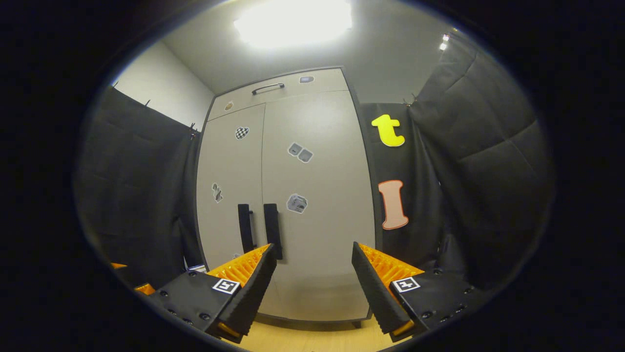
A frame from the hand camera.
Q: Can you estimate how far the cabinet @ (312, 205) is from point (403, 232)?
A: Approximately 76.0 centimeters.
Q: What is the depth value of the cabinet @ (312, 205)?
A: Approximately 33.5 centimeters.
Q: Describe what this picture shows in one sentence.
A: A fisheye view past two orange and black gripper fingers shows a pale cabinet with black handles and a few stickers, with dark cloth hung around it and a yellow letter t and a pinkish letter on the cloth to the right.
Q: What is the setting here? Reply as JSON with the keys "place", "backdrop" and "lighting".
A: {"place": "indoors, in front of a pale cabinet", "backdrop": "dark cloth hung on both sides", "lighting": "bright ceiling light"}
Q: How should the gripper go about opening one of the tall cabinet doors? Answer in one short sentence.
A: Grip the door's black vertical handle and pull it gently outward, letting the door swing on its hinge.
